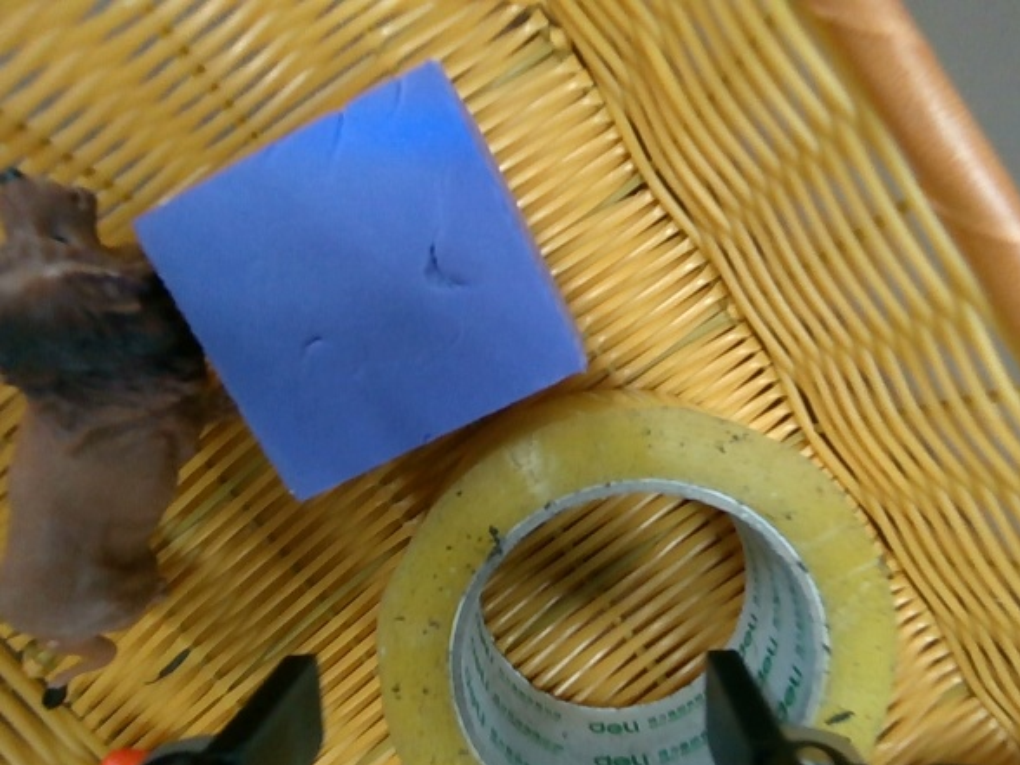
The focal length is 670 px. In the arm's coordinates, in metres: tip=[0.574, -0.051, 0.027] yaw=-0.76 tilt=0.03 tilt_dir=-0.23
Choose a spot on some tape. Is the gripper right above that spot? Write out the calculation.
Tape: pixel (639, 609)
Going straight down, the gripper lands at: (516, 628)
Gap right in the image ≈ 0.033 m
Gap up in the image ≈ 0.004 m
Image right, in the arm's axes = (cos(yaw), sin(yaw)) = (cos(-0.76), sin(-0.76)) = (0.725, -0.689)
Image up, in the arm's axes = (-sin(yaw), cos(yaw)) = (0.689, 0.725)
Move = gap right × image right + gap up × image up = 0.033 × (0.725, -0.689) + 0.004 × (0.689, 0.725) = (0.027, -0.020) m
Target = tip + move = (0.574, -0.051) + (0.027, -0.020) = (0.601, -0.071) m
Distance to move = √(0.027² + (-0.020)²) = 0.034 m
Lined up (within 0.02 m)? 0.034 ≥ 0.02, so no
